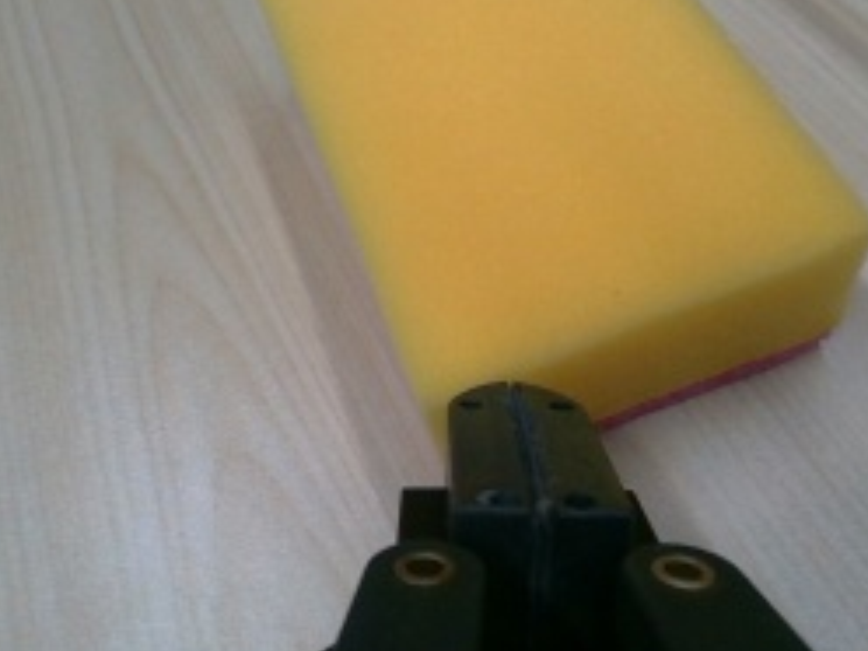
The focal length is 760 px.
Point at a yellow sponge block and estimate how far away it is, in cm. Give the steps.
Location: (610, 222)
Edges: (354, 227), (752, 72)
Apparent span = sqrt((752 - 354)**2 + (227 - 72)**2) = 427 px
Physical span ~ 7.0 cm
Depth = focal length * physical span / apparent span = 760 * 7.0 / 427 = 12.5 cm
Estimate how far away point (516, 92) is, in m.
0.130
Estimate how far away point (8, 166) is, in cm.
18.2
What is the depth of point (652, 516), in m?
0.122
